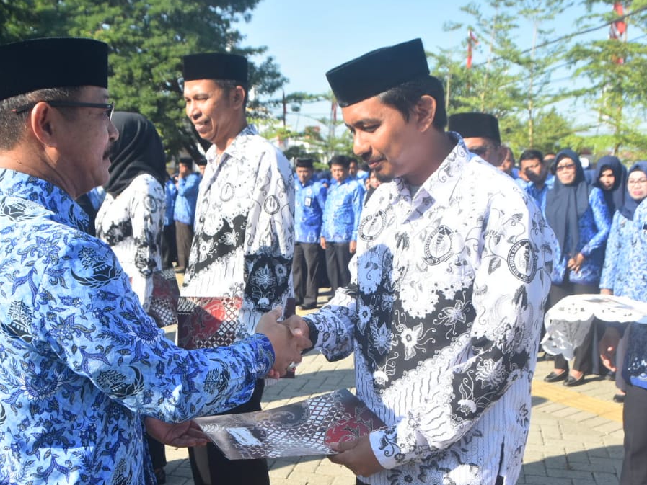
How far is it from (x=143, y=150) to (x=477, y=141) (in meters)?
2.62

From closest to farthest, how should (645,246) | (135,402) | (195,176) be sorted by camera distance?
(135,402), (645,246), (195,176)

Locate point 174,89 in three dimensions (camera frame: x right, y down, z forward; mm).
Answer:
(-8288, -8563, 34359)

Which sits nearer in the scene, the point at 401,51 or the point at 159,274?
the point at 401,51

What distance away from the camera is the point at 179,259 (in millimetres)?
13465

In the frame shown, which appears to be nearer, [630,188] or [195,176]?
[630,188]

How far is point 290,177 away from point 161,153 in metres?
1.19

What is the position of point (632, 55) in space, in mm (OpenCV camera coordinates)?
(9204, -5576, 19188)

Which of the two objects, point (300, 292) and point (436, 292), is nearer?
point (436, 292)

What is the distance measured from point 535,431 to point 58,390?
4481mm

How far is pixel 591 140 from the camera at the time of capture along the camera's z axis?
21.6 m

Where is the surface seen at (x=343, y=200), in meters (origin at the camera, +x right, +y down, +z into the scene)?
(0.32, -0.68, 10.16)

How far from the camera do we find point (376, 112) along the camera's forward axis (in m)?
1.91

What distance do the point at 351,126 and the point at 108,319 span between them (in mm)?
1032

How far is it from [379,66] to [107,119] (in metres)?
0.81

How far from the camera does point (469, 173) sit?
1.86m

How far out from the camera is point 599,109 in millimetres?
19966

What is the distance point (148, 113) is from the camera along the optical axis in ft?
107

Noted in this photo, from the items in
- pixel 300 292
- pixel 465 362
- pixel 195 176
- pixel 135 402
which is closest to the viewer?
pixel 135 402

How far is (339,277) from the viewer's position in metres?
10.6

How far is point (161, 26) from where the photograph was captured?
34.9 metres

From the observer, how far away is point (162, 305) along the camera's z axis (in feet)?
11.5

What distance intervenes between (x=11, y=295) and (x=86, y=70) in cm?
58
